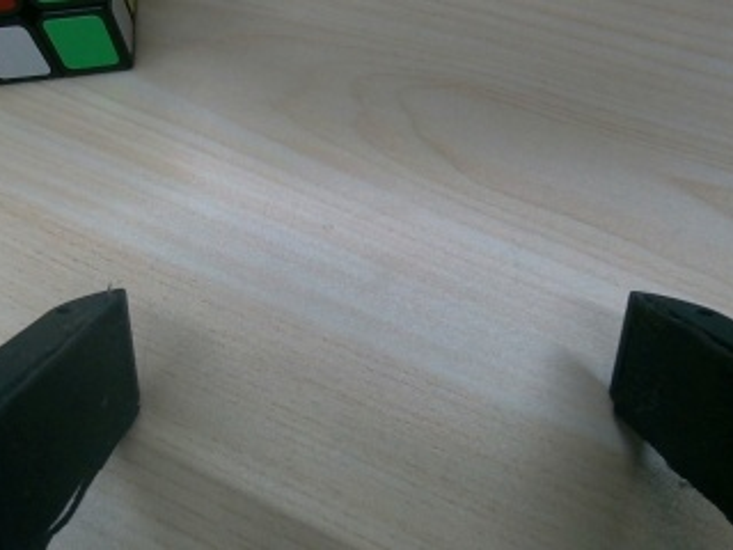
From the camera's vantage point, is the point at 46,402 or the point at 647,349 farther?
the point at 647,349

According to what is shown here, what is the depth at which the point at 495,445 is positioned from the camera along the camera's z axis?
0.314 feet

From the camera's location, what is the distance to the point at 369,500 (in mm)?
89

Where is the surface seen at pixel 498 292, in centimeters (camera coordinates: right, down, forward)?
(2.8, 0.4, 11.0)

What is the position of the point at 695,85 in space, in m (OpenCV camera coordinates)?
(0.091, -0.052, 0.144)

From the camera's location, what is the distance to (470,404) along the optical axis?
0.10m

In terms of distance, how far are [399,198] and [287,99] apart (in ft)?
0.14

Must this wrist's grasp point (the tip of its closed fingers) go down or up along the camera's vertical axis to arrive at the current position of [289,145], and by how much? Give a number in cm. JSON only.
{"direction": "up", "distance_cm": 3.9}

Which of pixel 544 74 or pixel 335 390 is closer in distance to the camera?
pixel 335 390

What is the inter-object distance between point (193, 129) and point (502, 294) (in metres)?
0.09

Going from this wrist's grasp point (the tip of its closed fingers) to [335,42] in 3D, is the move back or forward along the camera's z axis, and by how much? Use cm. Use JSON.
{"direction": "forward", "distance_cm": 3.1}

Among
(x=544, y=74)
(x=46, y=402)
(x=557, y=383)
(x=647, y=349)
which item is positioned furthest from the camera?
(x=544, y=74)

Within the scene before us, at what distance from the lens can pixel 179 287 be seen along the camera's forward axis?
0.346 feet

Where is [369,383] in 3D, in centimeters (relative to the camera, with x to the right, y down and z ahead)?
(0.1, 2.2, 9.9)

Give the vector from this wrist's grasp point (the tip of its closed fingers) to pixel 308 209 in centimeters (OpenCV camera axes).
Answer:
(-1.4, -2.2, 0.4)

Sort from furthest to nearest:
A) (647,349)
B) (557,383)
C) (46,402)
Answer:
(557,383), (647,349), (46,402)

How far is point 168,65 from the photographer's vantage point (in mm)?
135

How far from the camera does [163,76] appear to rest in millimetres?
133

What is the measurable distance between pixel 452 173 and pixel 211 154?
0.06m

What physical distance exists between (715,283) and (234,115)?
0.12 metres

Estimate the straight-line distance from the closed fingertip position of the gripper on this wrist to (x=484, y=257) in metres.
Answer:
0.03

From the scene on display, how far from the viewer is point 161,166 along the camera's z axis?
12.0 centimetres

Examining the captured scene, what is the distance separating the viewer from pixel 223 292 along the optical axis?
10.6cm

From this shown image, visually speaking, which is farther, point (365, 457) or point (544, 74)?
point (544, 74)

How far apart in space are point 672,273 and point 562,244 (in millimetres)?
24

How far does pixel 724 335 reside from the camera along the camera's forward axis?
7.1 centimetres

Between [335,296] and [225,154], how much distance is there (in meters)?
0.05
